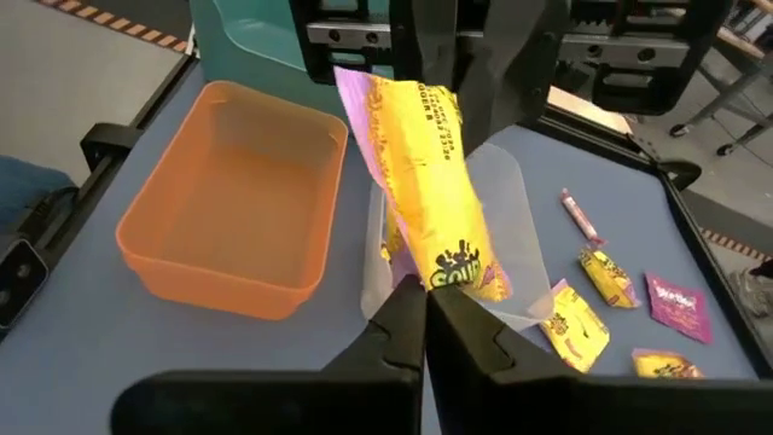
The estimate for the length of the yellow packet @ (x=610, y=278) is 7.6 centimeters.
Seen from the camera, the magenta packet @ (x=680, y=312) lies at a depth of 47.8 centimeters.
